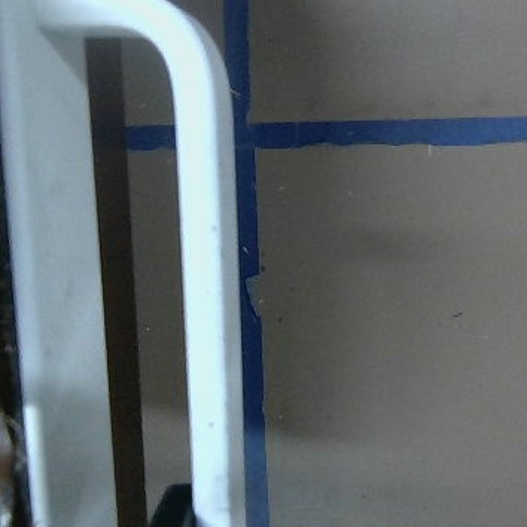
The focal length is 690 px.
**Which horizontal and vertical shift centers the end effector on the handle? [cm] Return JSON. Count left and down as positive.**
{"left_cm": 5.8, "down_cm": -10.5}

